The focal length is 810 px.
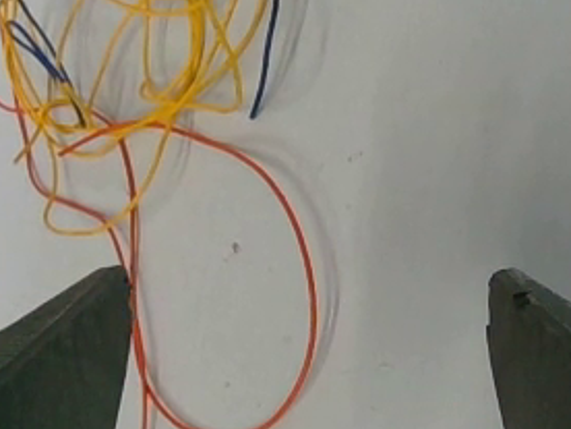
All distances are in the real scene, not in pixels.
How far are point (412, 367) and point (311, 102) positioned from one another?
0.290ft

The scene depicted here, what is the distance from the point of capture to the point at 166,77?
0.311m

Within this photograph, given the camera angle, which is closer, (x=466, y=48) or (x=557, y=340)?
(x=557, y=340)

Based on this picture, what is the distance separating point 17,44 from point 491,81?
0.898ft

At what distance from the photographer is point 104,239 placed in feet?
1.115

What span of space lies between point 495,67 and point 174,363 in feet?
0.531

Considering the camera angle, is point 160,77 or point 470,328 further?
point 160,77

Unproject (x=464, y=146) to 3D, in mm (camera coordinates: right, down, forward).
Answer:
(48, -18, 215)

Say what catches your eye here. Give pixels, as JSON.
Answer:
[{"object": "long orange strand", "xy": [288, 311]}]

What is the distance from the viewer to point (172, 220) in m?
0.305

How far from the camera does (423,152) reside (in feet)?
0.736

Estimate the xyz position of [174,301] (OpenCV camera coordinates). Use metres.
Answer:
(-0.041, 0.032, 0.303)

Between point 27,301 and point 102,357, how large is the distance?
27.0 centimetres

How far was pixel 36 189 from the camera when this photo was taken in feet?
1.262

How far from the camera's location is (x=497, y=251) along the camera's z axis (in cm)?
20.6

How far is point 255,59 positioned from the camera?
276mm

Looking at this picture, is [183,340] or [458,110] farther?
[183,340]

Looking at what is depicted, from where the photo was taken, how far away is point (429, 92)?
224 mm
